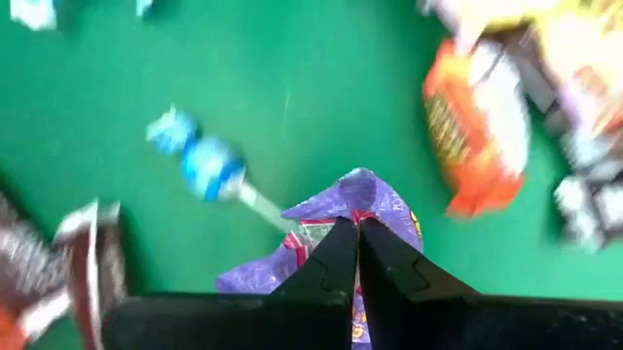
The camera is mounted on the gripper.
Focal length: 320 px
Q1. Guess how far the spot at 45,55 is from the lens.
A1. around 5.6 inches

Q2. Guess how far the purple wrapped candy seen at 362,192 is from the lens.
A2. around 4.1 inches

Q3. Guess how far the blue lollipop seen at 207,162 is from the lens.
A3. around 5.0 inches

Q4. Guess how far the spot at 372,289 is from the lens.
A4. around 3.1 inches

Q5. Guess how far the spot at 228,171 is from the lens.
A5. around 5.0 inches

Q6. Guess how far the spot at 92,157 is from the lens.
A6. around 5.6 inches

